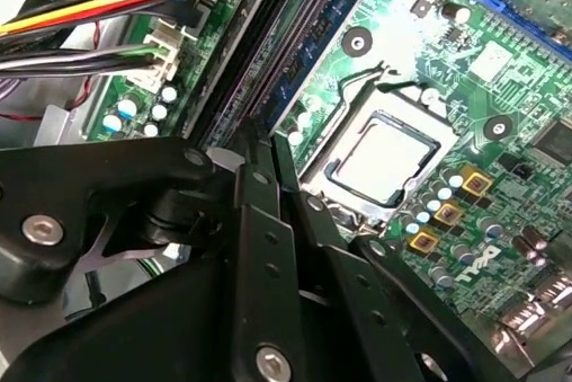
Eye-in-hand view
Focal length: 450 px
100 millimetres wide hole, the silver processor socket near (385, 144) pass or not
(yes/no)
yes
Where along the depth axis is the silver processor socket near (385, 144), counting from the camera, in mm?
about 190 millimetres
